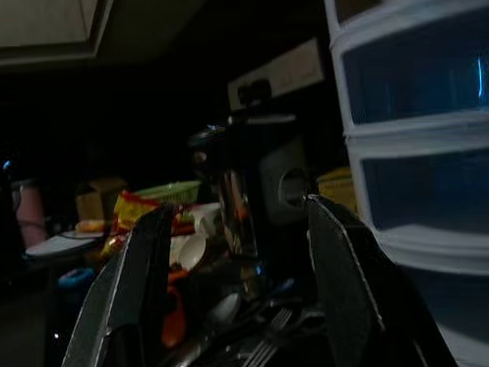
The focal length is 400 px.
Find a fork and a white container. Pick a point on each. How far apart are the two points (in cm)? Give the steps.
Fork: at (266, 348), depth: about 41.5 cm
White container: at (421, 214), depth: about 41.7 cm
Difference in the image plane: about 21.4 cm
Depth difference = 41.7 - 41.5 = 0.2 cm
Straight-line distance = sqrt(difference in the image plane^2 + depth difference^2) = sqrt(21.4^2 + 0.2^2) = 21.4 cm
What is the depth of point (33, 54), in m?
1.126
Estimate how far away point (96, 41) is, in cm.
111.0
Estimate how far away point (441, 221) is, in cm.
39.2
